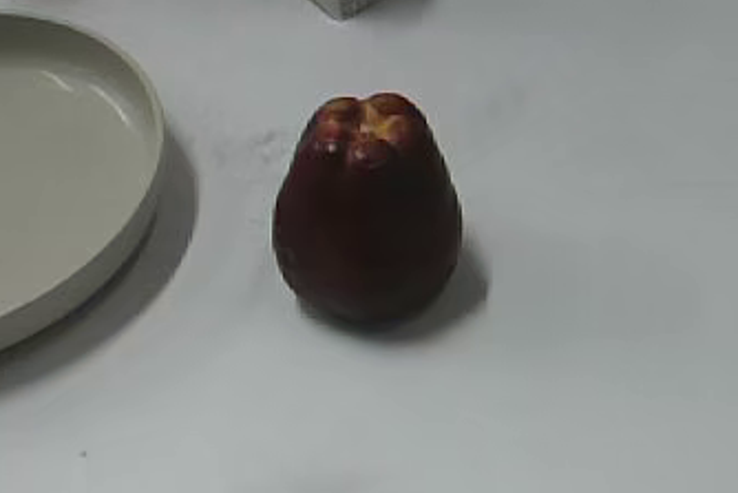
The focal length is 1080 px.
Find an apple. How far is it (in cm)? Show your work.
Location: (365, 235)
Opposite edges: (345, 97), (383, 324)
Span in the image = √((383 - 345)² + (324 - 97)²) = 230 px
Actual span ≈ 8.3 cm
Distance = focal length · actual span / span in the image = 1080 · 8.3 / 230 = 39.0 cm
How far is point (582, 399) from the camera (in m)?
0.396
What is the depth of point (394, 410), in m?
0.400
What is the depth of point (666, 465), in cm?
37.5
